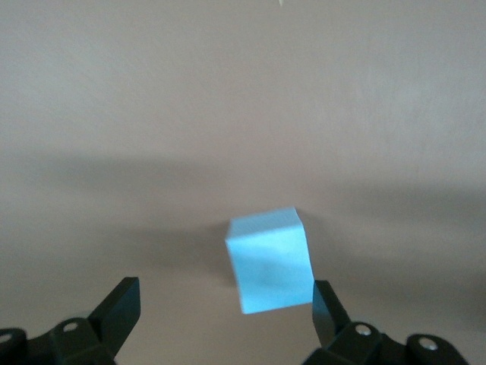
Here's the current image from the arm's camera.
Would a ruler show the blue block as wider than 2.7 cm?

Yep

